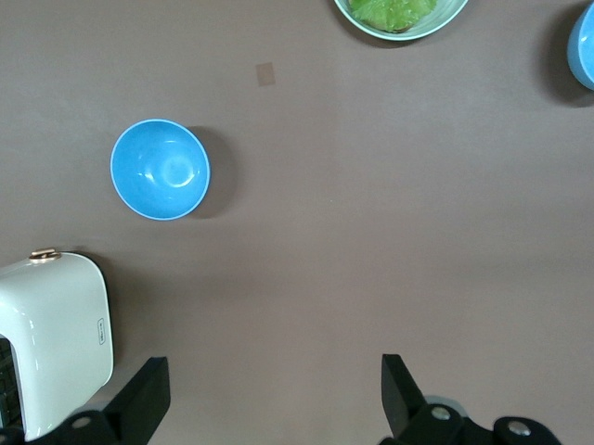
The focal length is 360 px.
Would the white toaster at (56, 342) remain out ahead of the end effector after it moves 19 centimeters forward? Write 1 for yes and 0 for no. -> 1
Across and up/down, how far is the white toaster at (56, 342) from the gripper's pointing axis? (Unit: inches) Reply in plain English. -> The sideways and vertical offset from the gripper's axis to the white toaster at (56, 342) is 11.7 inches to the left and 4.3 inches down.
